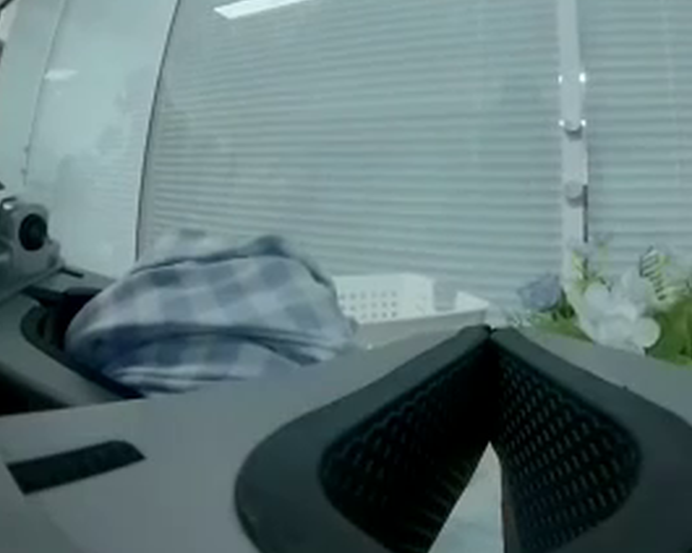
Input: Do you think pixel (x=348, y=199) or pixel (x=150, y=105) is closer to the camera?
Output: Pixel (x=348, y=199).
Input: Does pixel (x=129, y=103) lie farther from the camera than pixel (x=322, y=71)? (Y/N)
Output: Y.
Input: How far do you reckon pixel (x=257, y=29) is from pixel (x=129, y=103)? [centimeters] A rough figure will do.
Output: 53 centimetres.
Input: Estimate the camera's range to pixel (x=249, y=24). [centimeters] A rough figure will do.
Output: 85 centimetres.
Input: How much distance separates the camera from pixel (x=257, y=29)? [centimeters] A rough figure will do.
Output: 84 centimetres.
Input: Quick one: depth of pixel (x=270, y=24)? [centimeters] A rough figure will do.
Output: 82 centimetres.
